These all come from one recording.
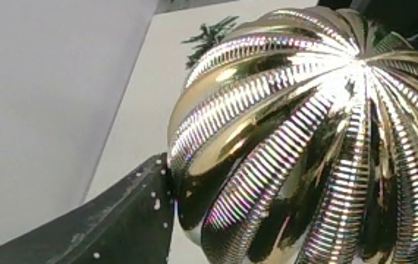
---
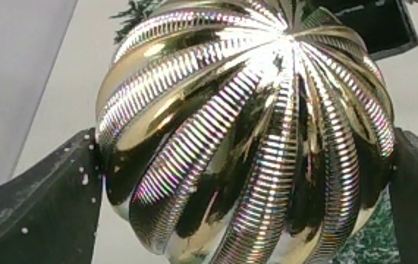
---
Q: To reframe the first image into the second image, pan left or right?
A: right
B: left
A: A
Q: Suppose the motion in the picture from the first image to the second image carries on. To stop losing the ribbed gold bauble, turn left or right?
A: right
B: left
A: B
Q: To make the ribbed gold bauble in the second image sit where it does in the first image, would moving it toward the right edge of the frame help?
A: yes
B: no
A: A
